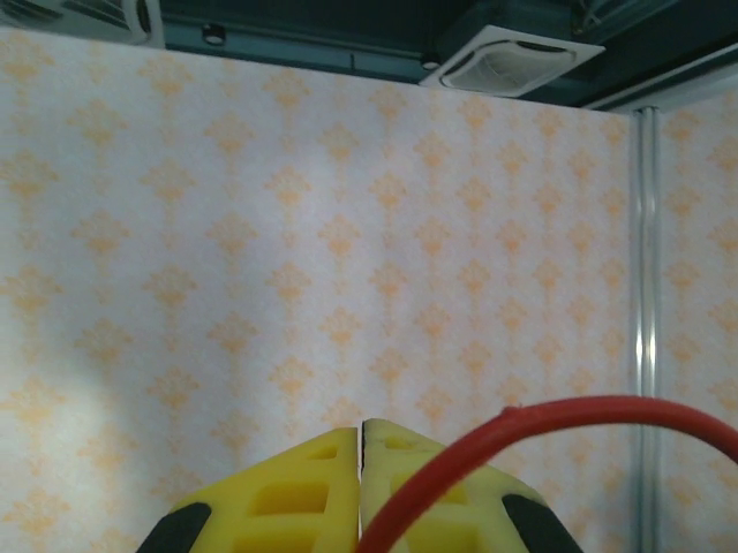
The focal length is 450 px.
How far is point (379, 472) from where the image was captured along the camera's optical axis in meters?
0.070

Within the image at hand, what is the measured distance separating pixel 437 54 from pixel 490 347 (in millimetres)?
3094

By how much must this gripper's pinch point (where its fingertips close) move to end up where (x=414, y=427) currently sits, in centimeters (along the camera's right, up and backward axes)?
(7.4, -18.6, -57.0)

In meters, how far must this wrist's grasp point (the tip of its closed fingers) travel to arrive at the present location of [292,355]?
0.515

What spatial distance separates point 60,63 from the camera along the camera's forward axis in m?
0.487

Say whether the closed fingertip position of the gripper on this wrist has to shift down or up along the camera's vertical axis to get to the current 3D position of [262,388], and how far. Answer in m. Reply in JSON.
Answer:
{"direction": "down", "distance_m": 0.108}

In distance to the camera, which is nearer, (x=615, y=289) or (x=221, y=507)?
(x=221, y=507)

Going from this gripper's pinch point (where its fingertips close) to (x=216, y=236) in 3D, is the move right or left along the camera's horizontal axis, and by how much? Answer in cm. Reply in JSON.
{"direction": "left", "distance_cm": 18.2}

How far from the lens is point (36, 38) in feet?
1.568

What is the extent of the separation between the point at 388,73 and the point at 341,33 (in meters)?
0.448

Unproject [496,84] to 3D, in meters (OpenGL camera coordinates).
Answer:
(0.998, 1.449, -3.386)

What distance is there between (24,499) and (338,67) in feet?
11.132

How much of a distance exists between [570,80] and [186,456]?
389.6cm

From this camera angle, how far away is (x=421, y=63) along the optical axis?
3357 mm

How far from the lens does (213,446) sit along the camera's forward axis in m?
0.562

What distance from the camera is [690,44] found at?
285.7cm

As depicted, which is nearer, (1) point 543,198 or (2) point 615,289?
(1) point 543,198

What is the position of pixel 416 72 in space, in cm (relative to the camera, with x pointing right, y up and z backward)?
(41.7, 160.6, -352.6)

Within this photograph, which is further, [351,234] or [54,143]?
[351,234]

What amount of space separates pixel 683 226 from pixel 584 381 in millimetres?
307

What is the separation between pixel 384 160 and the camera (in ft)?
2.078

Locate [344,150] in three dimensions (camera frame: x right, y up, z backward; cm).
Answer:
(-2.6, 17.2, -61.1)

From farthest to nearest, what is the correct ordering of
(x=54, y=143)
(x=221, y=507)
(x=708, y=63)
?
(x=708, y=63) > (x=54, y=143) > (x=221, y=507)

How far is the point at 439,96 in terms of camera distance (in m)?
0.658

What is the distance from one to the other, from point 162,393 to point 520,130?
25.10 inches

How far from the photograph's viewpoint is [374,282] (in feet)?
2.082

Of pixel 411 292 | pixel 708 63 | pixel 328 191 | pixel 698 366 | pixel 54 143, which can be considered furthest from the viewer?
pixel 708 63
